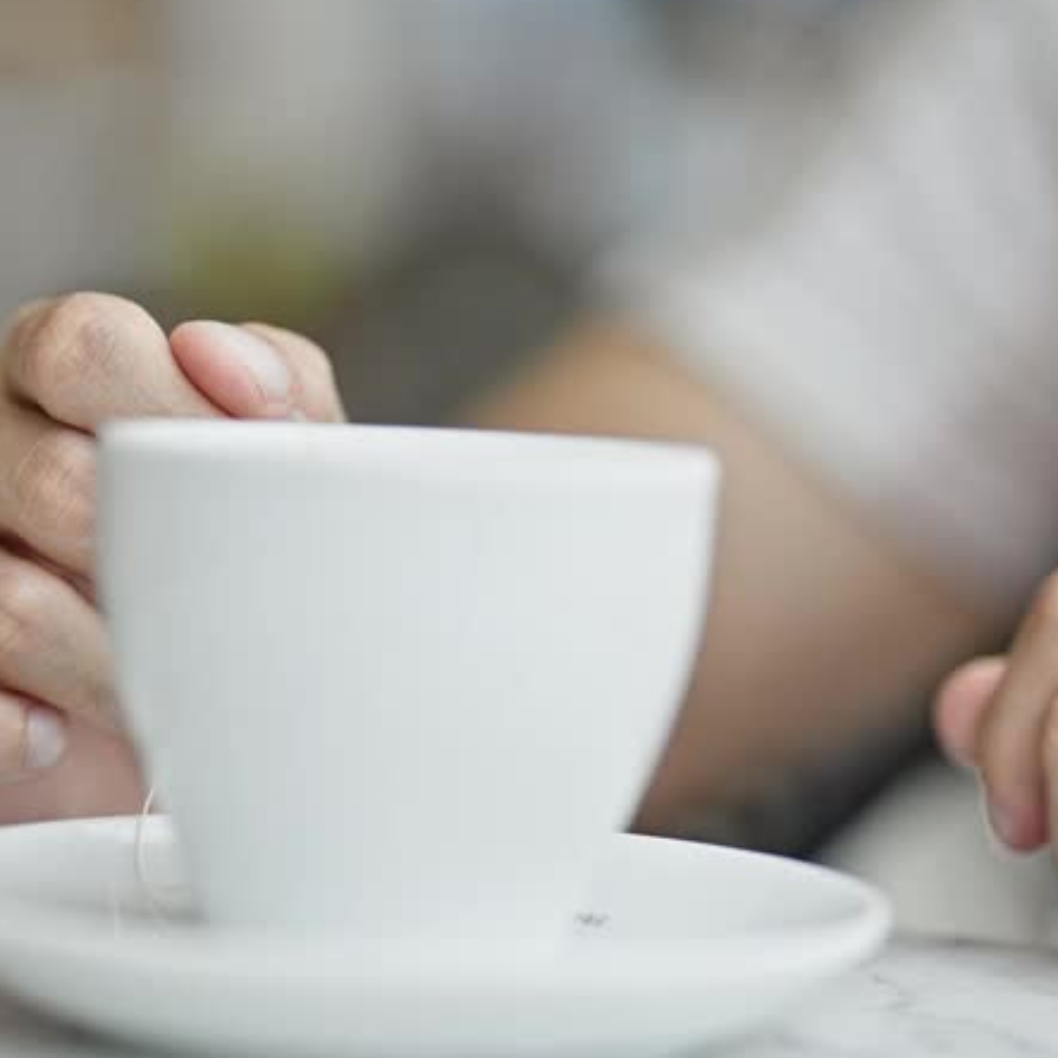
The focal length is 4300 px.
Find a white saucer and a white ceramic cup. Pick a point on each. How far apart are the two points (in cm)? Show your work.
White saucer: at (392, 999), depth ≈ 63.8 cm
White ceramic cup: at (402, 660), depth ≈ 66.5 cm
Difference in the image plane ≈ 5.0 cm
Depth difference = 66.5 − 63.8 = 2.7 cm
Straight-line distance = √(difference in the image plane² + depth difference²) = √(5.0² + 2.7²) = 5.7 cm
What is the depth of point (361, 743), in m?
0.673
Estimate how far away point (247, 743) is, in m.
0.680
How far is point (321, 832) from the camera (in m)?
0.682
